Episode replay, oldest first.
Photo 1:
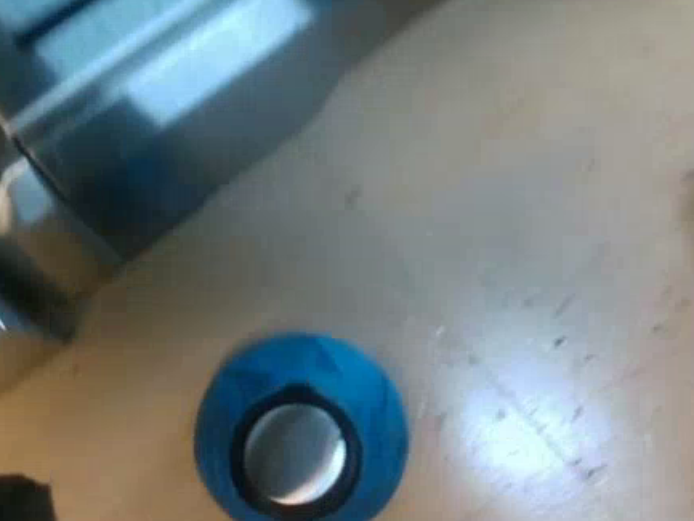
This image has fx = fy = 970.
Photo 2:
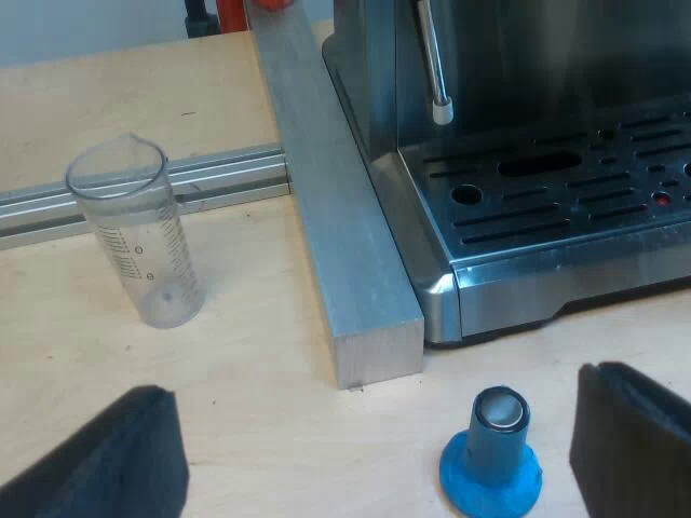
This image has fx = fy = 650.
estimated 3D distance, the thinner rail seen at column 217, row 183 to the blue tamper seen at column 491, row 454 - 0.292 m
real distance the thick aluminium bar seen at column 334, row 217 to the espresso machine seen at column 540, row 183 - 0.129 m
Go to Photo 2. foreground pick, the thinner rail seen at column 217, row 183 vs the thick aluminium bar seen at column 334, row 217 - the thick aluminium bar
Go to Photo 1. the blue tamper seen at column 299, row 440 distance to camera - 0.231 m
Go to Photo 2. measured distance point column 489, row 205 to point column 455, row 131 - 0.075 m
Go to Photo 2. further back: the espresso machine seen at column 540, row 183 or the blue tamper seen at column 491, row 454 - the espresso machine
